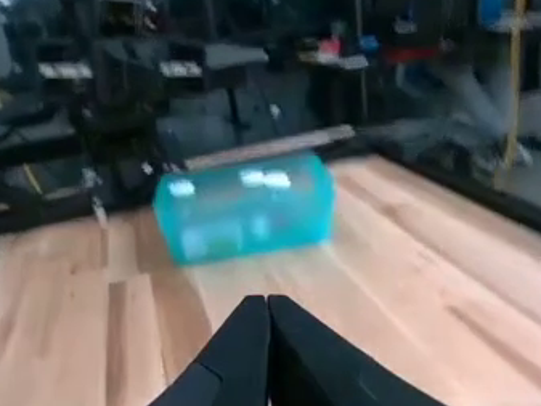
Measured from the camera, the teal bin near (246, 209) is 20 in away.
